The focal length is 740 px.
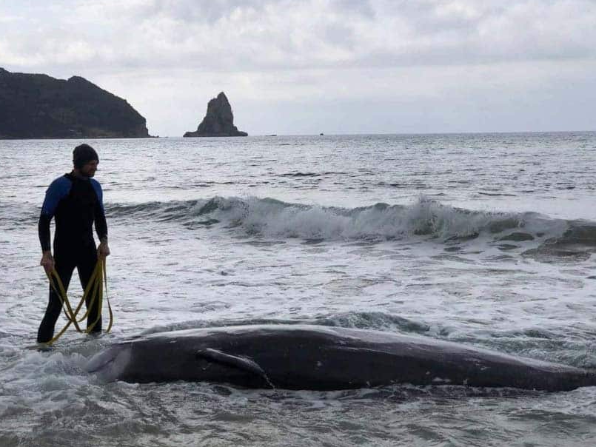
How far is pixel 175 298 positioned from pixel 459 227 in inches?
312

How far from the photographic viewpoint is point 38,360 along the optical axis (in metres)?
6.31

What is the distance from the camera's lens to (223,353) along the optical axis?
5.58m

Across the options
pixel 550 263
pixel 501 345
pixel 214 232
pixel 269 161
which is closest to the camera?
pixel 501 345

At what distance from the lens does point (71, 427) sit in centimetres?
481

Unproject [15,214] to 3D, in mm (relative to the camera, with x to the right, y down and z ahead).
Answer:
(-8255, -272, 21601)

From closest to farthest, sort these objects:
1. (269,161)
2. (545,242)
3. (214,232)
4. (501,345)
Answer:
(501,345), (545,242), (214,232), (269,161)

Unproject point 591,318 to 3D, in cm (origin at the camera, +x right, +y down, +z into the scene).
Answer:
(315, 102, 788)

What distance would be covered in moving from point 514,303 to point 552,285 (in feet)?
4.78

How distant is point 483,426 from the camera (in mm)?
4690

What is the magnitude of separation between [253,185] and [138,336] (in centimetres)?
2472

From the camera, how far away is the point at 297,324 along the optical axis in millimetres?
6150

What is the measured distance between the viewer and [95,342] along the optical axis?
723 cm

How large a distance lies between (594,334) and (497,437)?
315cm

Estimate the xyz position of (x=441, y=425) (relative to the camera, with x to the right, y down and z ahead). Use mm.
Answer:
(921, 1297, 4727)

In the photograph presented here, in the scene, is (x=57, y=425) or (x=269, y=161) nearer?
(x=57, y=425)

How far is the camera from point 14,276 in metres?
11.1

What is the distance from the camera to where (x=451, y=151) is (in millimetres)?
63395

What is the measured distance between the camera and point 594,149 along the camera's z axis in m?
60.3

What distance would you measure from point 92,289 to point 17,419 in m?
2.79

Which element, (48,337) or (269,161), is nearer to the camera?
(48,337)

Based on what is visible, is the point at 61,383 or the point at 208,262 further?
the point at 208,262

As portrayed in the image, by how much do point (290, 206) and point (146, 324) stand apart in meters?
11.1
